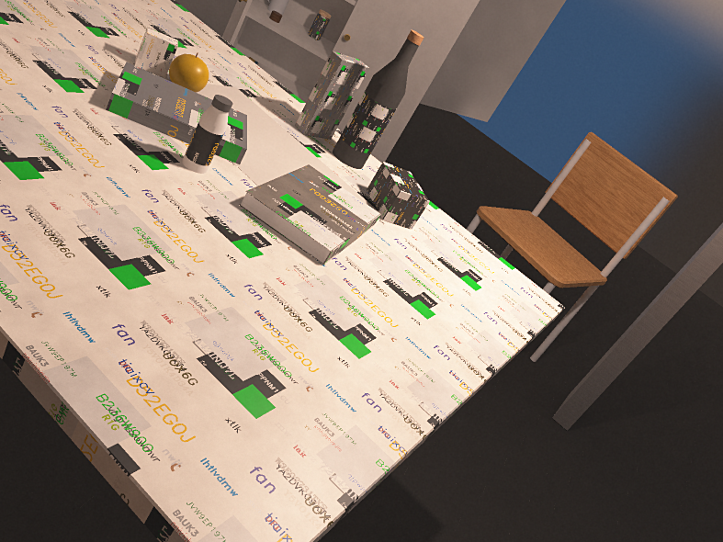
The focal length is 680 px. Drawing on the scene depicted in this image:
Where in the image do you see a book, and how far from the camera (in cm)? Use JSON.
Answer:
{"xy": [173, 110], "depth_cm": 115.9}

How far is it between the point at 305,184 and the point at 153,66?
41.0 cm

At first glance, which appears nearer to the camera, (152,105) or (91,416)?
(91,416)

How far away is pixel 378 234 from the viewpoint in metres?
1.26

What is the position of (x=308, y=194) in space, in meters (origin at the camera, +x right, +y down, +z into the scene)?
(-0.092, -0.132, 1.173)

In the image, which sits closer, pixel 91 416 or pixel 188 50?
pixel 91 416

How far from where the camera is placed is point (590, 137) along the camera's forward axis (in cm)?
262.8

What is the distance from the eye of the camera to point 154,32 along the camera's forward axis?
1.31 metres

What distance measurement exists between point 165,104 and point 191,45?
48.4 centimetres

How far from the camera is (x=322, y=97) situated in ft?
4.71

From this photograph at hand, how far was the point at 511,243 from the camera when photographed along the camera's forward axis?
2.42 m

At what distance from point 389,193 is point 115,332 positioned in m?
0.71

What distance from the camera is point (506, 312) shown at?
126.2 centimetres

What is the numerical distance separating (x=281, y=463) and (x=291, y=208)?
0.50 metres

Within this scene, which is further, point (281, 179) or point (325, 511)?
point (281, 179)

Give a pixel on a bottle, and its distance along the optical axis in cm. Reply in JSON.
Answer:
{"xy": [208, 135], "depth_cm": 106.2}

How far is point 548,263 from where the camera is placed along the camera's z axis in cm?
239.0

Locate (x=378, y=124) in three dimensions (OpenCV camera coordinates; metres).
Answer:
(0.036, -0.306, 1.420)

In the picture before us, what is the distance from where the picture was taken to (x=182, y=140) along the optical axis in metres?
1.16
